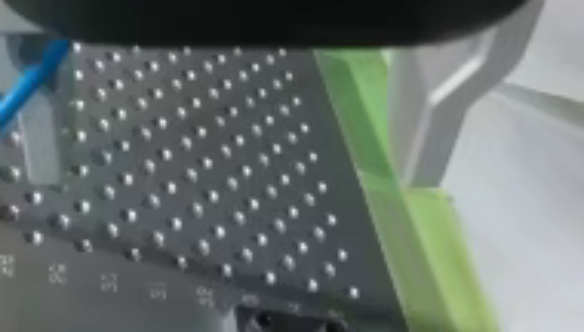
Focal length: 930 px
Which one's nearer, pixel (x=265, y=330) or pixel (x=490, y=213)?
pixel (x=265, y=330)

Pixel (x=367, y=130) — depth (millimeters)? Digits only.
497

Depth to pixel (x=481, y=139), please. Report lengths in millimeters. Digits only.
547

Camera distance of pixel (x=557, y=244) (millimeters)? Digits only.
508

Depth of pixel (x=305, y=321) from the viewer (millimeters)? Digits only.
373

How far is pixel (x=308, y=112) from where the picture was taken (millimeters)? Digits only.
484

